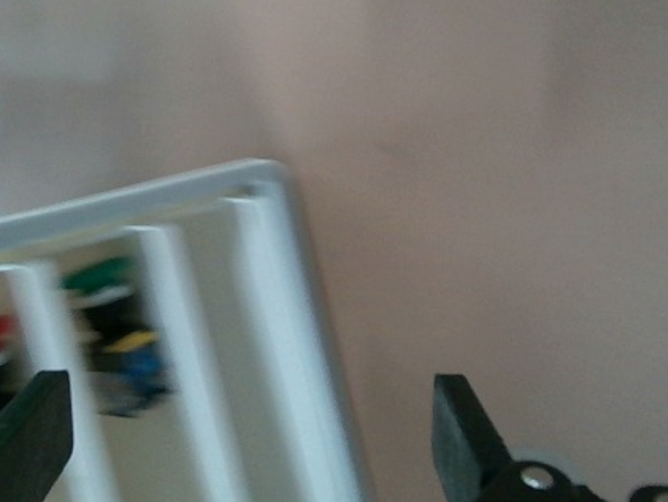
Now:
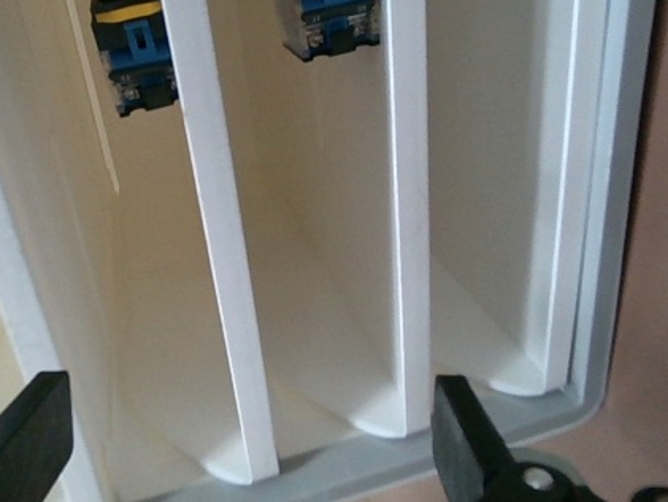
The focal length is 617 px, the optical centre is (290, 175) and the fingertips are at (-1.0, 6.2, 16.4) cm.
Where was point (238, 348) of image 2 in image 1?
out of view
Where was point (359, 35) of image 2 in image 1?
[161, 389]
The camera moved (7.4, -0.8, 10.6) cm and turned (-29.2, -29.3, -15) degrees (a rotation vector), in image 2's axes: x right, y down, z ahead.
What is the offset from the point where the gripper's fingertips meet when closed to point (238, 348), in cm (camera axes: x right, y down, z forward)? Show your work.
In image 1: out of view, so can't triangulate
Depth: about 21.0 cm
Right of the camera = (x - centre x) * depth / focal length = (238 - 290) * 21.0 / 617 = -1.8 cm
Down from the camera = (y - centre y) * depth / focal length = (348 - 175) * 21.0 / 617 = 5.9 cm
Offset = (right, down, depth) - fingertips = (-1.8, 5.9, 21.0) - (-1.0, 6.2, 16.4) = (-0.8, -0.3, 4.6) cm
Between the fingers? no
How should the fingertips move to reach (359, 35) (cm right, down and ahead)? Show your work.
In image 1: (161, 389)
Lens distortion: small
Corrected for the turn = (161, 389) rotated by (29.2, 29.3, 15) degrees = (478, 66)
Shift in x = 478 - 359 = 119 px
Pixels from centre = 478 - 290 = 188 px
Depth = (focal length * move right - pixels from centre * move ahead) / shift = (617 * 7.4 - 188 * 10.6) / 119 = (4565.8 - 1992.8) / 119 = 2573 / 119 = 21.6 cm
Right of the camera = (x - centre x) * depth / focal length = (359 - 290) * 21.6 / 617 = 2.4 cm
Down from the camera = (y - centre y) * depth / focal length = (35 - 175) * 21.6 / 617 = -4.9 cm
Offset = (right, down, depth) - fingertips = (2.4, -4.9, 21.6) - (-1.0, 6.2, 16.4) = (3.4, -11.1, 5.2) cm
Between the fingers? no
